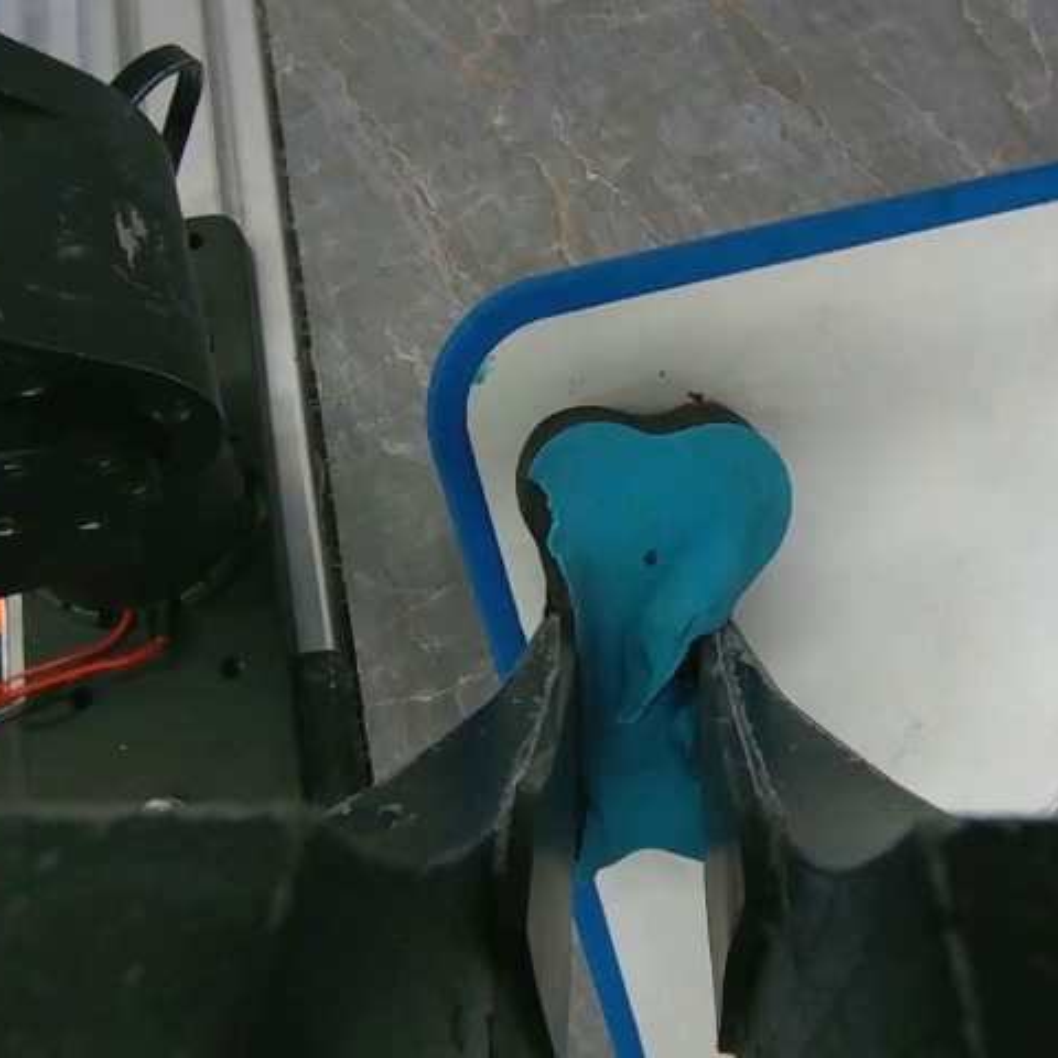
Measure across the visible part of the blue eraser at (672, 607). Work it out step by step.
Physical span ≈ 6.1 cm
Edges: (643, 415), (709, 849)
Span in the image = sqrt((709 - 643)^2 + (849 - 415)^2) = 439 px
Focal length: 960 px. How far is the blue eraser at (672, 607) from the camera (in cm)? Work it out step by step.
Distance from the camera = focal length * physical span / span in the image = 960 * 6.1 / 439 = 13.3 cm
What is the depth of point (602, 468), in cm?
13.1
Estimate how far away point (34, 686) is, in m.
0.26
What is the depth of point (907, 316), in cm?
14.7
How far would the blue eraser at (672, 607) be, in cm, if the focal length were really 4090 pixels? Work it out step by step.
Distance from the camera = focal length * physical span / span in the image = 4090 * 6.1 / 439 = 56.8 cm
